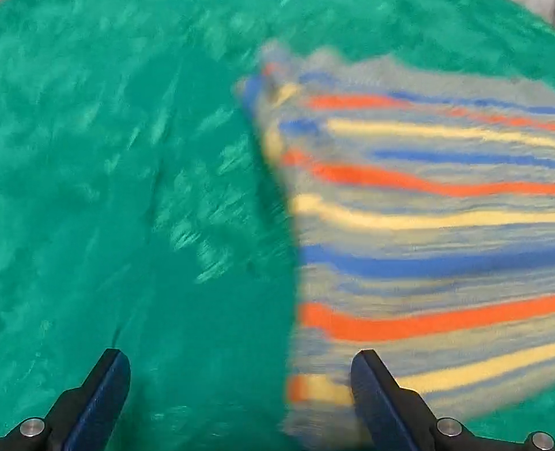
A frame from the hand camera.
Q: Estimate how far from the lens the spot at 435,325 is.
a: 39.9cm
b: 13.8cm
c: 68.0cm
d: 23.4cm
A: b
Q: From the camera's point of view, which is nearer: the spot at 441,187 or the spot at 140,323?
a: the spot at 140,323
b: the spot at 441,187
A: a
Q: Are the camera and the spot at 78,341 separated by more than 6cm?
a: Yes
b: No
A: a
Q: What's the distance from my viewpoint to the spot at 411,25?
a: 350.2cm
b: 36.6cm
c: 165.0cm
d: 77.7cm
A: b
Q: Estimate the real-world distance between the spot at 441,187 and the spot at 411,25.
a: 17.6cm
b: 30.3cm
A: b
